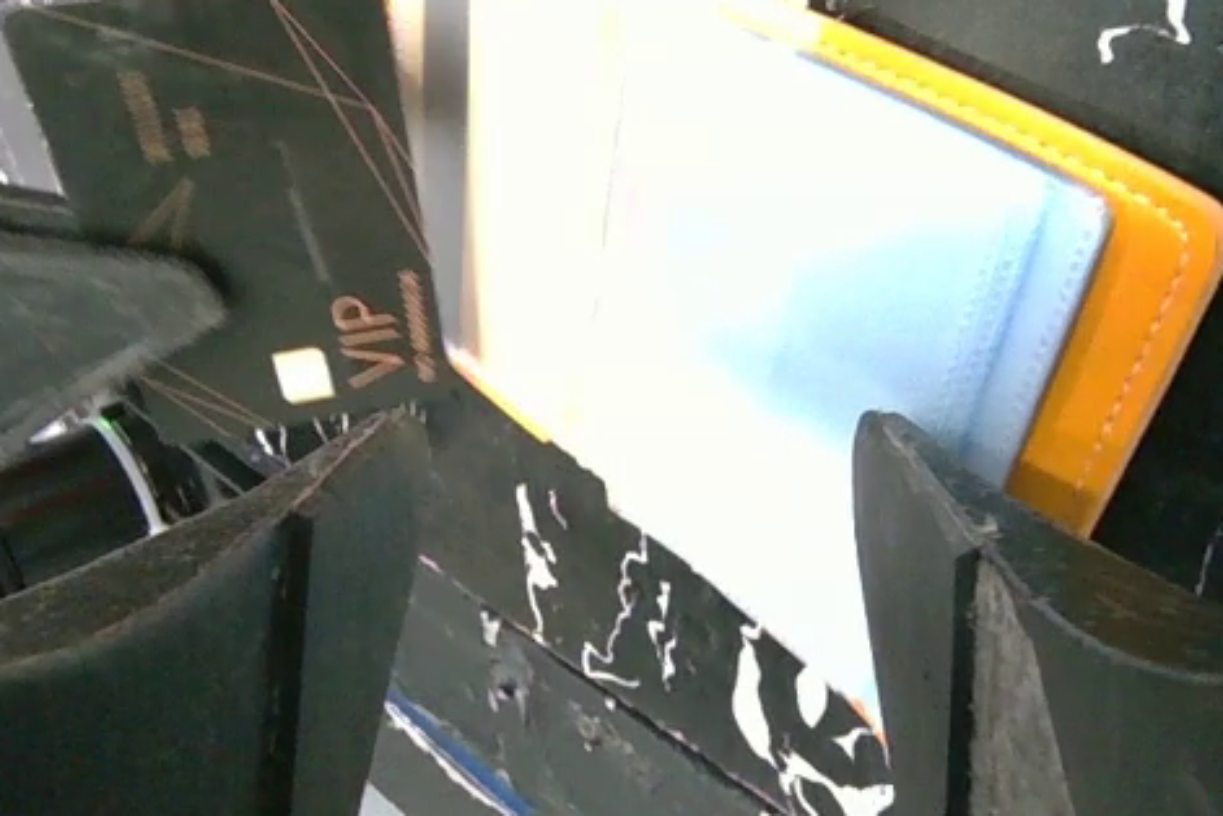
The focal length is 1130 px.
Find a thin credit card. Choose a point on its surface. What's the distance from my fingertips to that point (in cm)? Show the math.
Where the fingertips would meet: at (630, 436), depth: about 14.9 cm
Thin credit card: at (209, 94), depth: about 17.2 cm
Ahead = object depth - fingertip depth = 17.2 - 14.9 = 2.3 cm
Right of the fingertips: about -6.6 cm
Down from the fingertips: about -4.9 cm
Total distance = sqrt(ahead^2 + right^2 + down^2) = sqrt(2.3^2 + (-6.6)^2 + (-4.9)^2) = 8.5 cm
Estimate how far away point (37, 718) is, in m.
0.062
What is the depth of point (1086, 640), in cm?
7.0
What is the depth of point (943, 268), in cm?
13.9
